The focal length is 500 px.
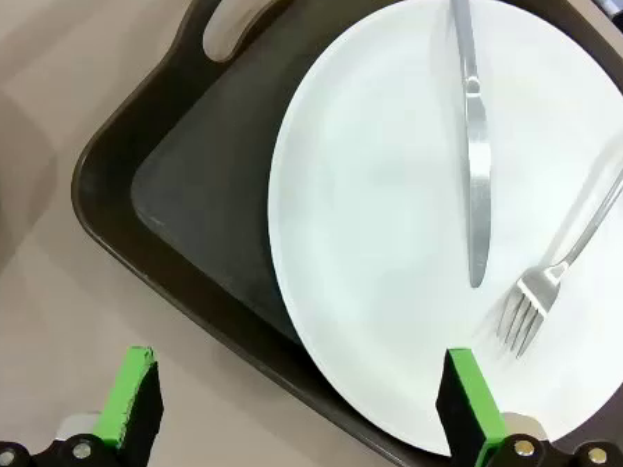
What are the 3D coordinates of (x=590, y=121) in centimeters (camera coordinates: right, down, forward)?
(17.1, -6.7, 27.1)

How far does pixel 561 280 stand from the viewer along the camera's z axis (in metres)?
0.261

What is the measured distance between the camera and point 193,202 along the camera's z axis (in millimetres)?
241

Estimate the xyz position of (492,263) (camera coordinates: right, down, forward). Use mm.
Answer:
(95, 16, 254)

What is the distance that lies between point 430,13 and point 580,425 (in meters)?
0.261

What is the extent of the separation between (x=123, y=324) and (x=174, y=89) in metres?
0.116

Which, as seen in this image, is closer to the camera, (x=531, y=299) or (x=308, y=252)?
(x=308, y=252)

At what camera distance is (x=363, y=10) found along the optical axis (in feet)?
0.889

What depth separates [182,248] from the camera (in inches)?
9.35

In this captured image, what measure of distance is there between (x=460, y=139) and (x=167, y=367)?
190mm

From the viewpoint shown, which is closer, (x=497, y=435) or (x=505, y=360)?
(x=497, y=435)

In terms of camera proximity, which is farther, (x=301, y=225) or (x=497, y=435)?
(x=301, y=225)

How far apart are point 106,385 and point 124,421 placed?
0.142 metres

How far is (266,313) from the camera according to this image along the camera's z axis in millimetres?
243

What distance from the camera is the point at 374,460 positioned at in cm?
24.7

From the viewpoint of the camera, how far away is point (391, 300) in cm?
23.9

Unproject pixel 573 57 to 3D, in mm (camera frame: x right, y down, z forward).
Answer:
(162, -108, 269)

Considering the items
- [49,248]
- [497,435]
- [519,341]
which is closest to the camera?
[497,435]

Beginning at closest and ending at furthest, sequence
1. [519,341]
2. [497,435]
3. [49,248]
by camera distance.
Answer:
1. [497,435]
2. [49,248]
3. [519,341]

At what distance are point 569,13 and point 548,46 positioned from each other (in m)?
0.035

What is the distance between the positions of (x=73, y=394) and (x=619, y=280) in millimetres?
310

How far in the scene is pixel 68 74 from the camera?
0.236m

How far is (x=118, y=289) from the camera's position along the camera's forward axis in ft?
0.759
